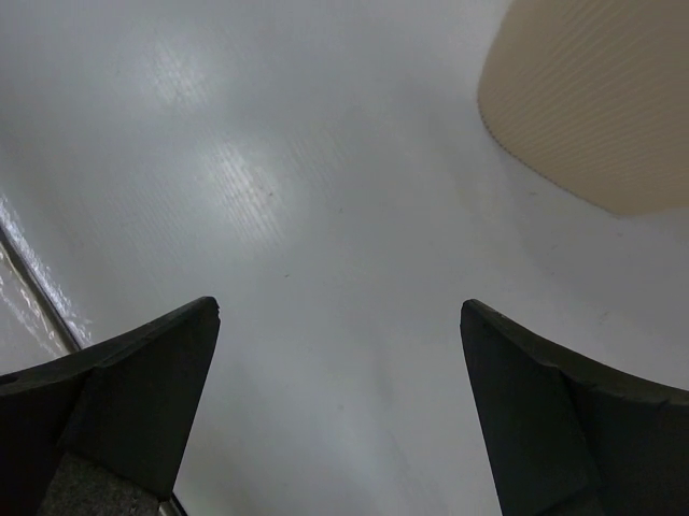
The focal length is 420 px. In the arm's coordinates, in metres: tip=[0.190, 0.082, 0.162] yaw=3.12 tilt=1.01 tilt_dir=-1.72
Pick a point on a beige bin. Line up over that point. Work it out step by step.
Beige bin: pixel (585, 86)
Spot straight below the gripper: (305, 308)
Error right in the image ≈ 0.156 m
Error up in the image ≈ 0.130 m
Image right, in the arm's axes = (cos(yaw), sin(yaw)) = (cos(3.12), sin(3.12)) = (-1.000, 0.022)
Image up, in the arm's axes = (-sin(yaw), cos(yaw)) = (-0.022, -1.000)
Move = error right × image right + error up × image up = 0.156 × (-1.000, 0.022) + 0.130 × (-0.022, -1.000) = (-0.159, -0.127) m
Goal = tip + move = (0.190, 0.082) + (-0.159, -0.127) = (0.031, -0.045) m
Distance to move = √((-0.159)² + (-0.127)²) = 0.203 m
Lined up already (within 0.02 m)? 0.203 ≥ 0.02, so no
